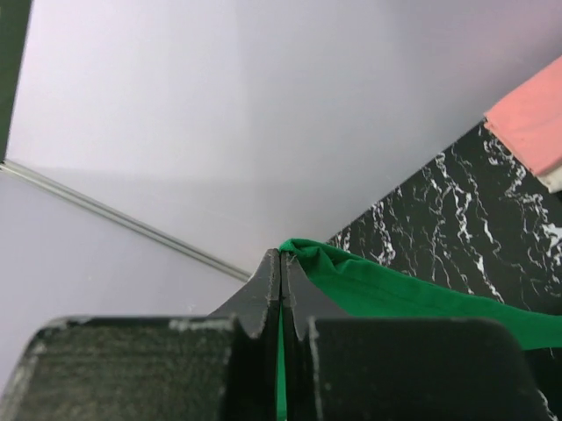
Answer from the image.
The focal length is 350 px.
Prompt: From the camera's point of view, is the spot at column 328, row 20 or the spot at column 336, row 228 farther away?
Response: Of the spot at column 336, row 228 and the spot at column 328, row 20, the camera is farther from the spot at column 336, row 228.

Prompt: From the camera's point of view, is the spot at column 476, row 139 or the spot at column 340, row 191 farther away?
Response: Of the spot at column 340, row 191 and the spot at column 476, row 139, the camera is farther from the spot at column 340, row 191.

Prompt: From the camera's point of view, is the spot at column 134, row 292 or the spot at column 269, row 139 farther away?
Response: Of the spot at column 269, row 139 and the spot at column 134, row 292, the camera is farther from the spot at column 134, row 292.

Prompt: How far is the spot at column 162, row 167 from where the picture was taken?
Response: The spot at column 162, row 167 sits 37in from the camera.

